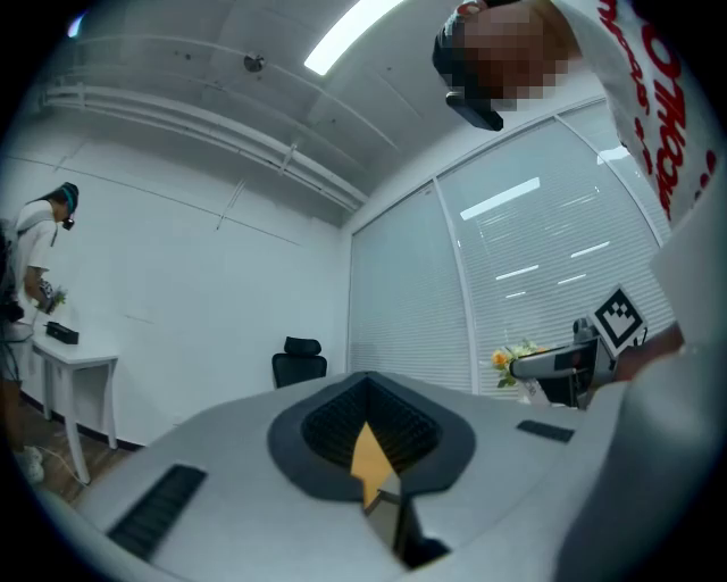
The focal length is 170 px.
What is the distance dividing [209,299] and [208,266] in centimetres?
27.8

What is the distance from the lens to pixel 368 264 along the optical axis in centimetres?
159.0

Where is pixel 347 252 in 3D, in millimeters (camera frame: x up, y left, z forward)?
(418, 199, 1895)

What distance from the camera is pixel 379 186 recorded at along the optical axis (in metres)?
1.743

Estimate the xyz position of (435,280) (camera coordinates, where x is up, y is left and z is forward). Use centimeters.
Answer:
(6.2, -45.2, 104.5)

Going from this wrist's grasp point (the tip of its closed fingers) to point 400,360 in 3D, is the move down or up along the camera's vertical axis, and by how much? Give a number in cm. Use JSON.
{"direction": "down", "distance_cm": 42.4}

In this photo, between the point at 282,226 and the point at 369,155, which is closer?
the point at 282,226

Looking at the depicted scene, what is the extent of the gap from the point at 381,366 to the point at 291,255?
1357 millimetres

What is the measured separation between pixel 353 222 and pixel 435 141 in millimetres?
1226

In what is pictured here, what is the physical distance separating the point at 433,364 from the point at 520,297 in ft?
1.939

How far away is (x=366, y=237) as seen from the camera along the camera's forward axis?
1725mm

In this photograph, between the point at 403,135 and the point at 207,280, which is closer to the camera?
the point at 207,280

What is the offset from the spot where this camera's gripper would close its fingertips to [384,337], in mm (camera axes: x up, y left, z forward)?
(-298, -140, 1137)

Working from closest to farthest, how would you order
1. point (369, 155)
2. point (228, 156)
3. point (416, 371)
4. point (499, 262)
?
point (499, 262) → point (416, 371) → point (228, 156) → point (369, 155)

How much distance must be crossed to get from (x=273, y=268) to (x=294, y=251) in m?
0.312

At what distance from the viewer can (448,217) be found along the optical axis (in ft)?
3.404

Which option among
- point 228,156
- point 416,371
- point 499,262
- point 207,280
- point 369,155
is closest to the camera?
point 499,262

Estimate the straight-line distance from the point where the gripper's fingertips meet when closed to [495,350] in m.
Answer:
0.891

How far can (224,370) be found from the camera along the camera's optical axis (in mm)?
1018

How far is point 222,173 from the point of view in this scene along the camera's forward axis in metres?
1.291

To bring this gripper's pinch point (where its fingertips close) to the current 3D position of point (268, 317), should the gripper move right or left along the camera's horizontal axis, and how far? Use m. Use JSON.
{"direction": "left", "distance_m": 0.843}

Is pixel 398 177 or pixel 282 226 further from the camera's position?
pixel 282 226

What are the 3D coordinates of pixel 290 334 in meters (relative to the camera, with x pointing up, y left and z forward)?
(-0.407, 0.675, 1.457)

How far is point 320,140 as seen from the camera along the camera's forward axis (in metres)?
1.578

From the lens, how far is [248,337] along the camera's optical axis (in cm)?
121.2

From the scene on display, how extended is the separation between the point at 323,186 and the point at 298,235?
0.601 m

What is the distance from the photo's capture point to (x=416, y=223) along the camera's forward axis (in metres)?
1.269
